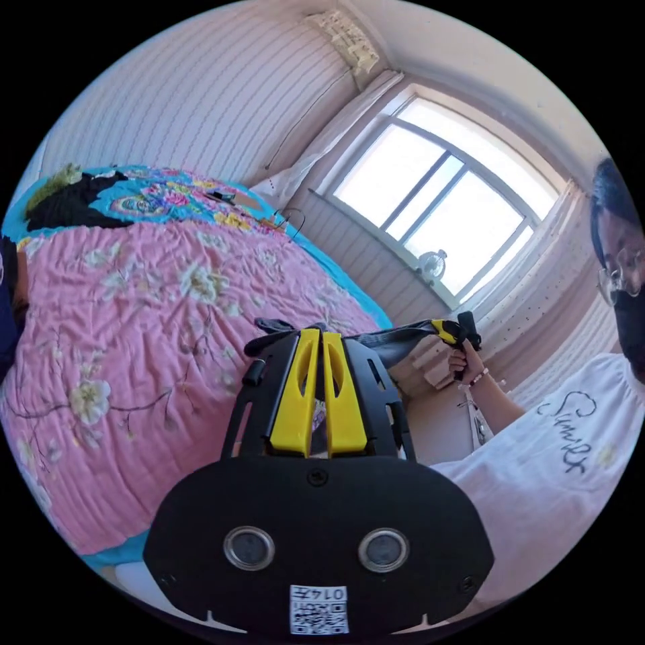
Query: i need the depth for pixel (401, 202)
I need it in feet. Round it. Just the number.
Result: 7
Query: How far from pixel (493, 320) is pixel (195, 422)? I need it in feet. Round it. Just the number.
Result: 8
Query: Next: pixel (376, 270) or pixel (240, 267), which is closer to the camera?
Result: pixel (240, 267)
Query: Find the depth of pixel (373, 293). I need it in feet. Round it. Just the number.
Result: 7
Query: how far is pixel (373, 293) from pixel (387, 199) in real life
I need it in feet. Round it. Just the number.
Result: 4
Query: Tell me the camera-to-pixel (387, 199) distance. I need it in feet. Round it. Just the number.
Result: 7
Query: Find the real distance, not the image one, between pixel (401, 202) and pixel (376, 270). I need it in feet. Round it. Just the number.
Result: 3
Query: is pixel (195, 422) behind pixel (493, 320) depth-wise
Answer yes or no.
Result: No
